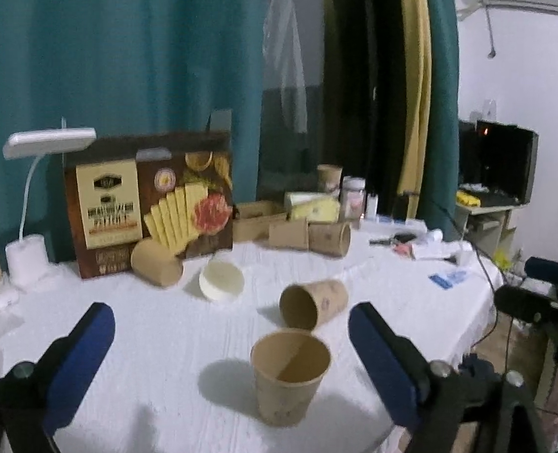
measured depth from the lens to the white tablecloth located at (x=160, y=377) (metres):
0.30
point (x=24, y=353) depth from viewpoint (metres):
0.27
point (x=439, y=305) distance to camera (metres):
0.47
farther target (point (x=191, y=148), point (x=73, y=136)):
point (x=191, y=148)
